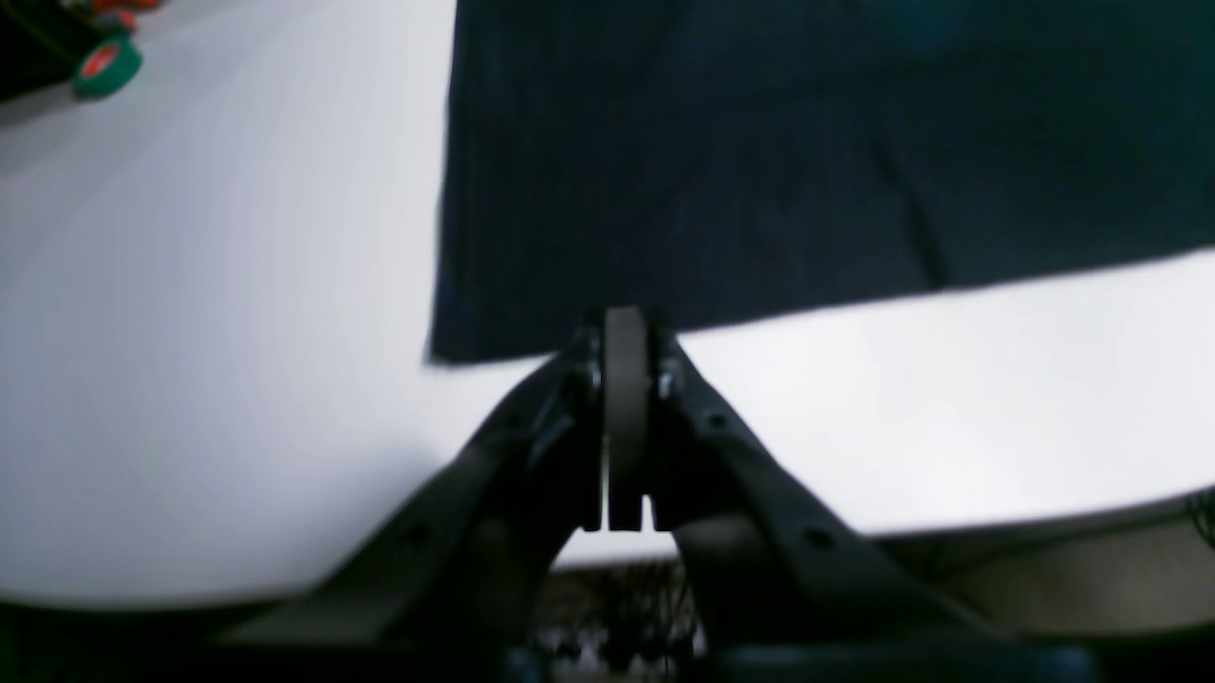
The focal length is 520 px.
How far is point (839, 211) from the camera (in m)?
0.241
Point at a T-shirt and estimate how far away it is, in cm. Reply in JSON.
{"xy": [808, 143], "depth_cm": 25.9}
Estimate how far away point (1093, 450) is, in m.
0.184
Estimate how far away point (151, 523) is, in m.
0.239
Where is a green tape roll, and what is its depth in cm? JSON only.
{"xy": [105, 67], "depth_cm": 39.0}
